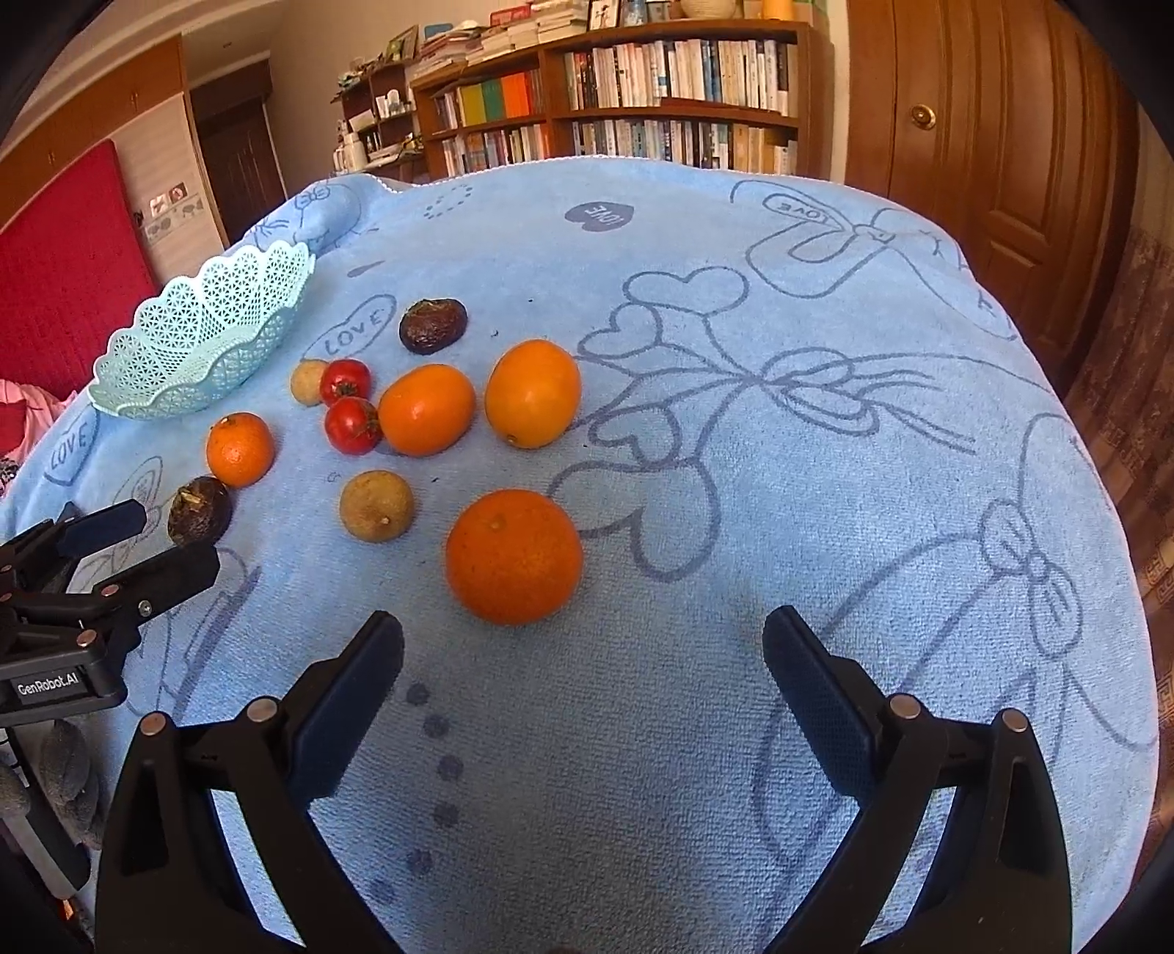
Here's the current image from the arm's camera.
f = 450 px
- Under the rule 'ignore the bright round orange near (511, 551) unless it is the nearer of it and the dark brown wrinkled fruit near (430, 326) to the lens', is the bright round orange near (511, 551) ignored?
- No
- To touch the bright round orange near (511, 551), would the camera have to travel farther than the dark brown wrinkled fruit near (430, 326) is from it?
- No
- To crop the bright round orange near (511, 551) out of the photo while keeping the large orange near (536, 385), which edge should you trim from: bottom or top?
- Bottom
- If a loop walks image rows from top to bottom, which of the bright round orange near (511, 551) or the dark brown wrinkled fruit near (430, 326) does it hit last?
- The bright round orange
